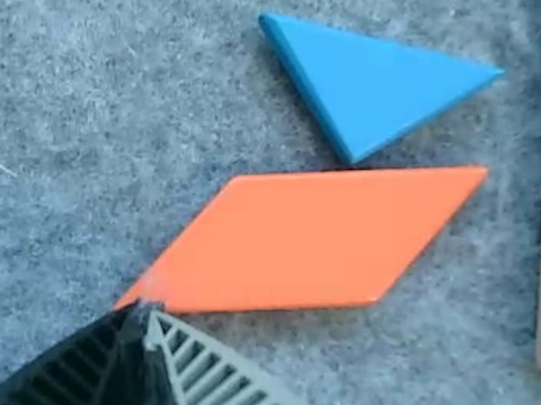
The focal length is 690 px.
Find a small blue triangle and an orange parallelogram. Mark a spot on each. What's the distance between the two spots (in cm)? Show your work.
Small blue triangle: at (372, 89), depth ≈ 13.0 cm
Orange parallelogram: at (283, 241), depth ≈ 12.7 cm
Gap in the image plane ≈ 3.3 cm
Depth gap = 13.0 - 12.7 = 0.3 cm
Straight-line distance = √(gap in the image plane² + depth gap²) = √(3.3² + 0.3²) = 3.3 cm
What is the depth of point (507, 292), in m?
0.135
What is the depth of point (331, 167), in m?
0.138
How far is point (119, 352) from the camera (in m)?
0.113
